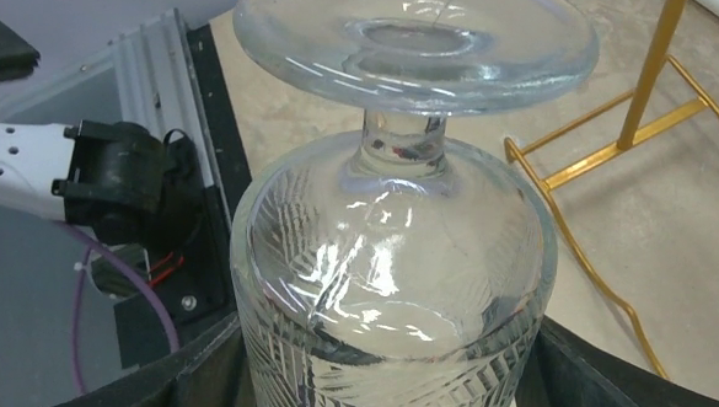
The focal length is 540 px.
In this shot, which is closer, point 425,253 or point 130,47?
point 425,253

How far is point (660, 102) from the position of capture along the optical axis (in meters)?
0.455

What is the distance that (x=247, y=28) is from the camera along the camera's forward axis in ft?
0.275

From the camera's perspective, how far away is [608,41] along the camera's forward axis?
1.614 ft

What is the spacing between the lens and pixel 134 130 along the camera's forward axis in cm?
44.9

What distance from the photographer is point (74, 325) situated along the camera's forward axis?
544 mm

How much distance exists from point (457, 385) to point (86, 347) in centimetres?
53.2

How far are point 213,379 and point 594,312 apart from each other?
1.275ft

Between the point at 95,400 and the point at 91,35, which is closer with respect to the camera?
the point at 95,400

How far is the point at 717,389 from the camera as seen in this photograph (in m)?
0.365

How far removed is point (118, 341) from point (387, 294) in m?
0.502

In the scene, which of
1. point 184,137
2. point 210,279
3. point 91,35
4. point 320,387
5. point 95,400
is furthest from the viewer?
point 91,35

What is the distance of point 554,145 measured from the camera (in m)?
0.470

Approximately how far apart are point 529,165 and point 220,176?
31.5 centimetres

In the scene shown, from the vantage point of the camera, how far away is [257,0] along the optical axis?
0.295ft

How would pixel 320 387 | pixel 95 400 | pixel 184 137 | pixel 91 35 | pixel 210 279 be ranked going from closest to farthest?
pixel 95 400 → pixel 320 387 → pixel 210 279 → pixel 184 137 → pixel 91 35

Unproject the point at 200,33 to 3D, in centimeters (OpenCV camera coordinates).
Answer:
(-19.3, -20.8, 66.5)

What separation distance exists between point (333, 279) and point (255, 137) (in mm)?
501

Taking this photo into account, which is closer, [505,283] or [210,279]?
[505,283]

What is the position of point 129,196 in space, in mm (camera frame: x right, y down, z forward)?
(-177, -6, 425)

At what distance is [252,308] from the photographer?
98mm

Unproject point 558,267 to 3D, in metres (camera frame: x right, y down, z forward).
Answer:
(0.164, 0.053, 0.430)

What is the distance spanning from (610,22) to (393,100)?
1.674 feet
